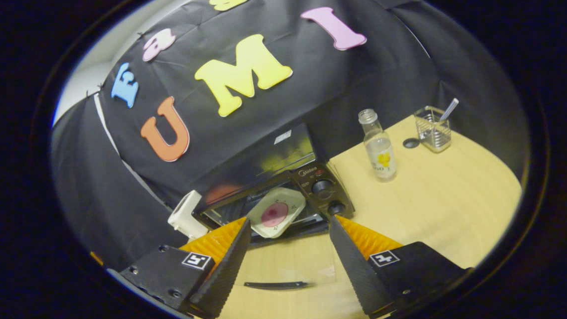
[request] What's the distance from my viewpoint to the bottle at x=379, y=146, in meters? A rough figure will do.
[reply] Somewhere near 0.30m.
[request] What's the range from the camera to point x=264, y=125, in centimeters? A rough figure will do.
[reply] The camera is 64cm from point x=264, y=125.
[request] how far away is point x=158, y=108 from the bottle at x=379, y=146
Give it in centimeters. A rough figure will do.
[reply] 90cm or so.
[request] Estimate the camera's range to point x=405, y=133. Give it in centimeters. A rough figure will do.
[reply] Close to 43cm.
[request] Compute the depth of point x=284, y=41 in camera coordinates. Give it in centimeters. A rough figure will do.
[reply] I'd estimate 47cm.
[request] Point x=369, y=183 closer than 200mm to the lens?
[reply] No
